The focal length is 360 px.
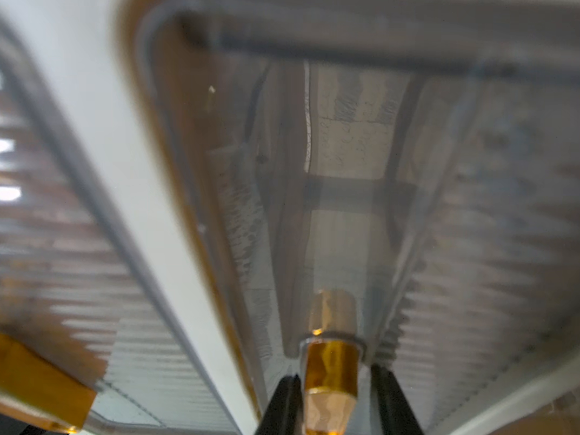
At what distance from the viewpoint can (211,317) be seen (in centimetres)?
8.6

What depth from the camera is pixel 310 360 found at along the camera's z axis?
0.091m

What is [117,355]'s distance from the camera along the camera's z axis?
0.100 m

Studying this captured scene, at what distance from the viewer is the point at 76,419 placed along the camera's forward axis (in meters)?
0.113

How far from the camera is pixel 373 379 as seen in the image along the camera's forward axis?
0.091 m

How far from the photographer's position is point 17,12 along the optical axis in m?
0.042

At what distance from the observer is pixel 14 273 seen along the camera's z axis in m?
0.081
